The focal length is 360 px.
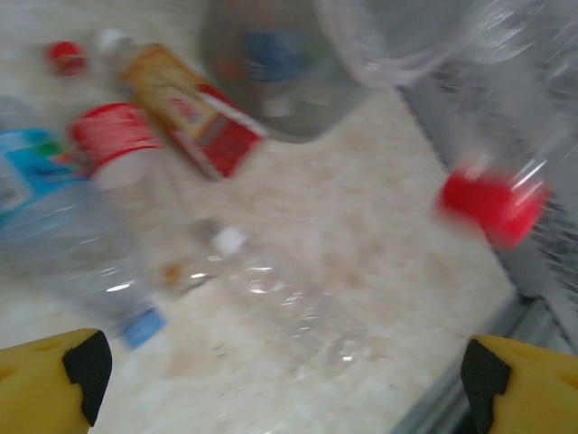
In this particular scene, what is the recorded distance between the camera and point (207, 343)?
308mm

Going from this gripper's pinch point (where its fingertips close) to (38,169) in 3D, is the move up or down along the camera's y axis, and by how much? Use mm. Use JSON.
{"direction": "up", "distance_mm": 67}

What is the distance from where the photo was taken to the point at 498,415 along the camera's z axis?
0.264 ft

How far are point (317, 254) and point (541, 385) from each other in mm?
344

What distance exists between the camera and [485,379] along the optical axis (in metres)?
0.09

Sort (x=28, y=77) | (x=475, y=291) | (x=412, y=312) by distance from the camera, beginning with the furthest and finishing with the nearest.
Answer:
(x=475, y=291), (x=412, y=312), (x=28, y=77)

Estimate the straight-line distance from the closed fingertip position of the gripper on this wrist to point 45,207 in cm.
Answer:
20.6

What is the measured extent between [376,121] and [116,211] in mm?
440

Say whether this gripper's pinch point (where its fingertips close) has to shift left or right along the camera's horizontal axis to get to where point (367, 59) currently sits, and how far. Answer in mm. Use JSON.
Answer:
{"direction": "right", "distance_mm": 73}

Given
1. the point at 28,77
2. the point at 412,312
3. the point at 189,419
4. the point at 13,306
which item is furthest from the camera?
the point at 412,312

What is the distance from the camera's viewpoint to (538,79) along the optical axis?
1.878 feet

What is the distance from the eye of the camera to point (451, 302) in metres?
0.51

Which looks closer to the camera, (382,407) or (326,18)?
(326,18)

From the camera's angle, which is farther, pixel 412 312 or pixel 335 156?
pixel 335 156

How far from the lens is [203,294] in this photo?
324 mm

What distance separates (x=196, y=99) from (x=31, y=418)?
297 mm

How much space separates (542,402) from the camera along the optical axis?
6.7 centimetres

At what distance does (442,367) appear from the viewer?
0.44 m

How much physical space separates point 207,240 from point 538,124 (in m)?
0.58

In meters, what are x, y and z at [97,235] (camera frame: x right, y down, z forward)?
(-0.135, 0.011, 0.257)

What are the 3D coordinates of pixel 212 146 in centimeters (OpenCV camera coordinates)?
(-6.5, -6.9, 32.9)

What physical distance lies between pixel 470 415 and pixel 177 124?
0.48m

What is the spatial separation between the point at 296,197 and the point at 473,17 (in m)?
0.24

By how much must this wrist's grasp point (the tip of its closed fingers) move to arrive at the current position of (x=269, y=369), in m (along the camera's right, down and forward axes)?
(-0.013, 0.103, 0.233)

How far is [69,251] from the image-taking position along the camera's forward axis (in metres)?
0.24

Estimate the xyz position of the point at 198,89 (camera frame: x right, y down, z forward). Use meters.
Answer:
(-0.078, -0.120, 0.326)

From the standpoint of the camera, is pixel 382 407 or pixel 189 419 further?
pixel 382 407
